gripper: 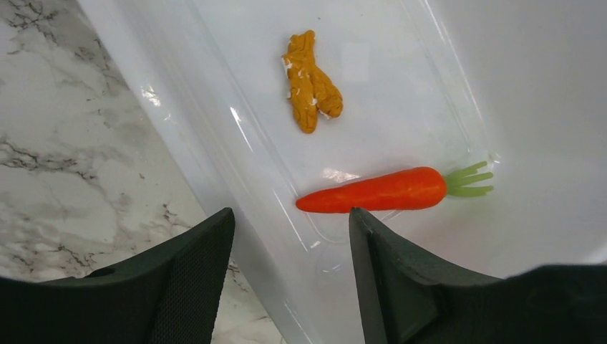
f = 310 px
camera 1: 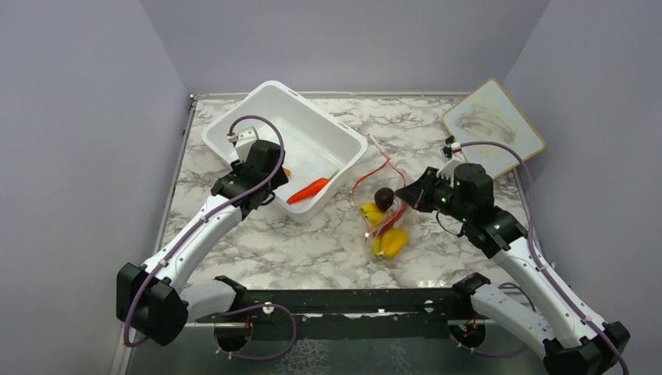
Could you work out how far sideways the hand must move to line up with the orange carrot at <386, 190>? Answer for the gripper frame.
right: 0.083 m
